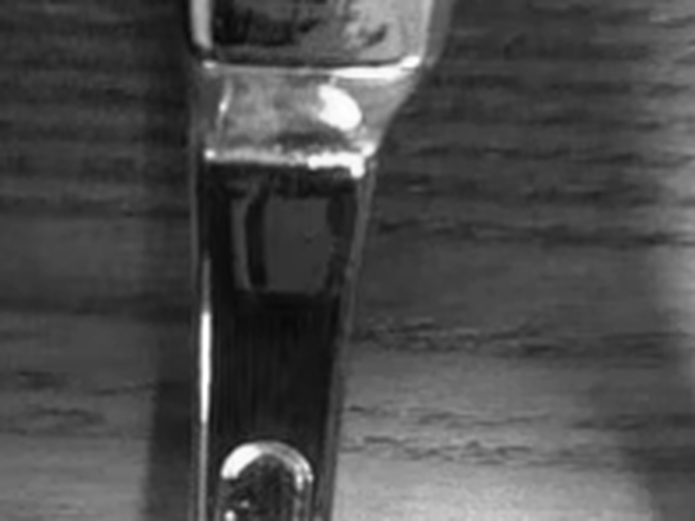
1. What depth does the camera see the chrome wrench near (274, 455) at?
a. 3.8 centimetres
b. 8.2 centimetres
b
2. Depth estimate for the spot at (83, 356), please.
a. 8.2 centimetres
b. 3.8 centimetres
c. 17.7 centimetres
a
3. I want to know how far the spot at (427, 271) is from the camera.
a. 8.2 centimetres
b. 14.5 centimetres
a
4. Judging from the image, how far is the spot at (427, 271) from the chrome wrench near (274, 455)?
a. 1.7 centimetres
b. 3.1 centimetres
a
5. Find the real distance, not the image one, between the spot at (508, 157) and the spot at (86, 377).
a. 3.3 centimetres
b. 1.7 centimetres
a
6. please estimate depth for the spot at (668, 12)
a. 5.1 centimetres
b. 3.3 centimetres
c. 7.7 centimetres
c
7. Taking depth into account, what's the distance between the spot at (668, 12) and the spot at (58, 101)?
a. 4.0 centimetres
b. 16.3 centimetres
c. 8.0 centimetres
a
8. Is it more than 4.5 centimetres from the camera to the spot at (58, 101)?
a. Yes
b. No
a
